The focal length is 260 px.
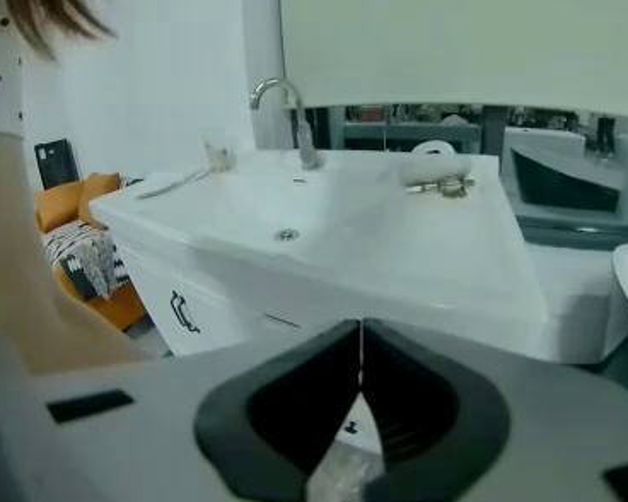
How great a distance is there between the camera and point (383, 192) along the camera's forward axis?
570 millimetres

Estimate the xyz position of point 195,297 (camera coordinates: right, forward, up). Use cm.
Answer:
(-25.3, 55.8, -10.6)

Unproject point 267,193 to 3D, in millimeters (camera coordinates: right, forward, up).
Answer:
(-136, 724, 158)

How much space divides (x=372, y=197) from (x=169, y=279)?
50.6 cm

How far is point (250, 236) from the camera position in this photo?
0.677 meters

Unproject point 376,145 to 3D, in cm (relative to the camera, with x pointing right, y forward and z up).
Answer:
(35.2, 136.5, 60.2)

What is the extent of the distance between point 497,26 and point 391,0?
13.41 inches

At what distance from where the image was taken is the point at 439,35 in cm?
51.9

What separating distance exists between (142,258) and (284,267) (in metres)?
0.537

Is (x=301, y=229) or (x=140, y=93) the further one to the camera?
(x=140, y=93)

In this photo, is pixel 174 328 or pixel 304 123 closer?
pixel 304 123

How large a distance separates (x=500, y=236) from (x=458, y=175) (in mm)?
196

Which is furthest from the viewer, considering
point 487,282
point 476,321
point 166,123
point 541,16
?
point 166,123

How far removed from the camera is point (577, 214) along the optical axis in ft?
2.766

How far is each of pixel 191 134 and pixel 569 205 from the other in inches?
73.27

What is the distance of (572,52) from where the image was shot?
0.346m

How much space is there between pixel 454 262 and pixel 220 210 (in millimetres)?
614

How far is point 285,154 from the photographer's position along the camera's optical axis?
805 mm

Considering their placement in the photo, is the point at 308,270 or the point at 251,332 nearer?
the point at 308,270

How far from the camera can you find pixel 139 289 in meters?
0.800

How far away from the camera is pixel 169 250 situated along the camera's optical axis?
434 millimetres

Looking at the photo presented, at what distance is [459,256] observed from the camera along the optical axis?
11.65 inches

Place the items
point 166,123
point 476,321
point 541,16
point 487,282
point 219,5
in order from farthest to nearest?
point 166,123
point 219,5
point 541,16
point 487,282
point 476,321
